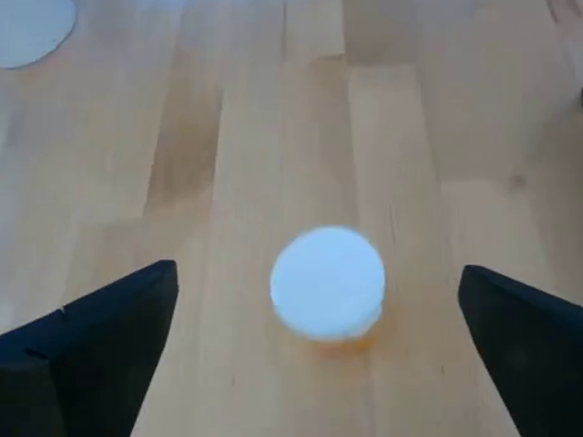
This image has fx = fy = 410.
What is the remaining forward travel for the fingers to reach the white cap?
A: 70 millimetres B: 42 millimetres
-> B: 42 millimetres
Tell me if the tool tip is pointed at the white cap with no more than 9 millimetres of miss.
A: No B: Yes
-> A: No
